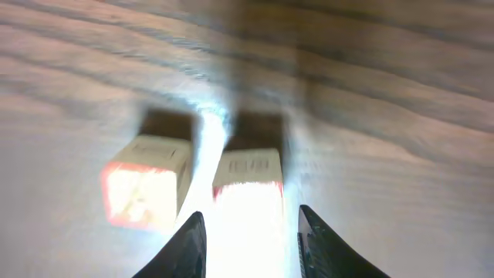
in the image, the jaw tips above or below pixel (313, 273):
Above.
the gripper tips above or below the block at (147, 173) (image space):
Below.
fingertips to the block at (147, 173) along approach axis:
0.6 inches.
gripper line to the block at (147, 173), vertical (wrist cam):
0.6 inches up.
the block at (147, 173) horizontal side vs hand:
Left.
